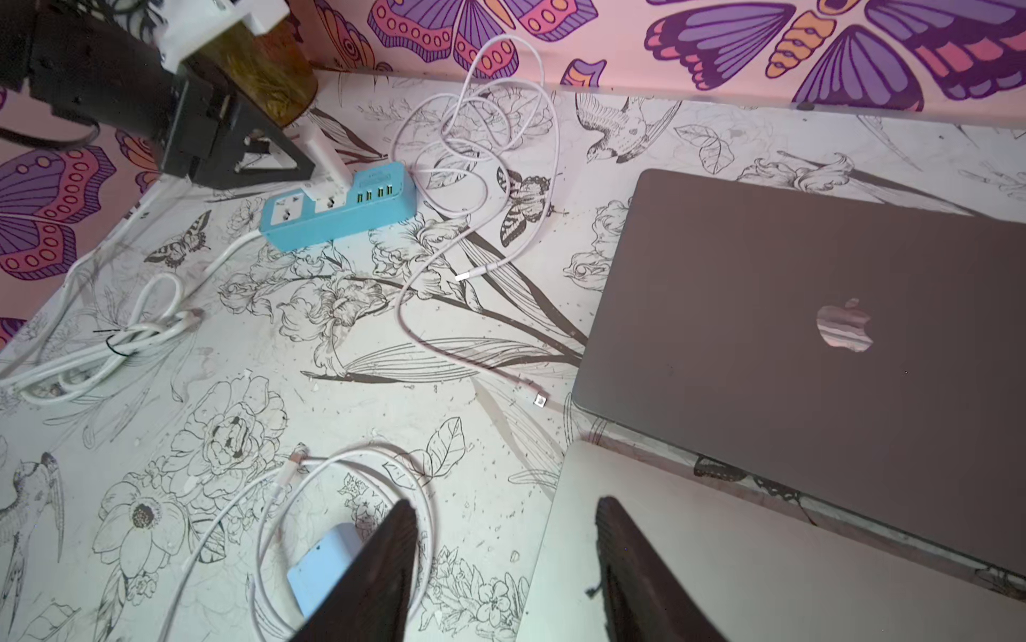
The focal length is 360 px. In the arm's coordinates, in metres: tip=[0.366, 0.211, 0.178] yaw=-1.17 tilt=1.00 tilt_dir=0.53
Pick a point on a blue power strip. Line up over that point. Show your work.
Blue power strip: pixel (301, 221)
Where the gripper would land: (555, 531)
Error right in the picture ≈ -0.234 m
Error up in the picture ≈ 0.250 m
Picture right, in the arm's axes = (cos(yaw), sin(yaw)) = (cos(-1.17), sin(-1.17)) = (0.390, -0.921)
Picture up, in the arm's axes = (-sin(yaw), cos(yaw)) = (0.921, 0.390)
Move = error right × picture right + error up × picture up = -0.234 × (0.390, -0.921) + 0.250 × (0.921, 0.390) = (0.139, 0.313) m
Goal = tip + move = (0.366, 0.211) + (0.139, 0.313) = (0.505, 0.524) m
Distance to move = √(0.139² + 0.313²) = 0.342 m
Lined up before the move (within 0.02 m)? 0.342 ≥ 0.02, so no
